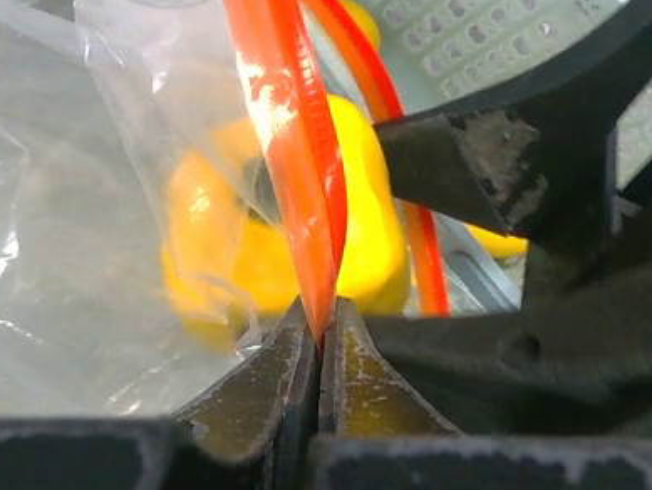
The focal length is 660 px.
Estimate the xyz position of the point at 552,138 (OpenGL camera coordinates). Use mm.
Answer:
(66, 31, -188)

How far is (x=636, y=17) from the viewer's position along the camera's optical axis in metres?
0.165

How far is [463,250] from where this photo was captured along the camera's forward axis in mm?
273

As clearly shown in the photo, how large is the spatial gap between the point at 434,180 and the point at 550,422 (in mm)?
92

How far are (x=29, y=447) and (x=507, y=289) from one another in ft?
0.855

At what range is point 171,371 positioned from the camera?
37.5cm

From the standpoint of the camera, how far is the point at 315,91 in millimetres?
119

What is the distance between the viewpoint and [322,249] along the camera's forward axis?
118 mm

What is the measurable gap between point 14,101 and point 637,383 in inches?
13.70

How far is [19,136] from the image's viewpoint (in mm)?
358

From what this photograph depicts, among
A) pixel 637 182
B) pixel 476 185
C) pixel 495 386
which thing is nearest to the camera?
pixel 495 386

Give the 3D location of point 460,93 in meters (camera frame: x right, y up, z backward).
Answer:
(0.096, 0.109, -0.464)

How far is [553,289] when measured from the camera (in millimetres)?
188

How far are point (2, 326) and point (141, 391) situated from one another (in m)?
0.079

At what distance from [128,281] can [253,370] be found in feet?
0.955

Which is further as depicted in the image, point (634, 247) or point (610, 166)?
point (610, 166)

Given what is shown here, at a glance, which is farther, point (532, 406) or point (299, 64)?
point (532, 406)

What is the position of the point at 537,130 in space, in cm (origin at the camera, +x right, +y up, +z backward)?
(6.2, 3.3, -18.7)

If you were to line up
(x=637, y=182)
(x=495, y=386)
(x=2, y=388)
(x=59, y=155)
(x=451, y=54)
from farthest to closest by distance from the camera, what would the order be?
(x=451, y=54) → (x=59, y=155) → (x=2, y=388) → (x=637, y=182) → (x=495, y=386)

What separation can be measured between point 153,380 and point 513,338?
0.275 metres

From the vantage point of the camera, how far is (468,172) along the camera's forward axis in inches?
8.04

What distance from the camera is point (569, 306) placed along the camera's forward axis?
13.1 centimetres

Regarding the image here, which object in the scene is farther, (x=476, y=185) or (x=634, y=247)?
(x=476, y=185)
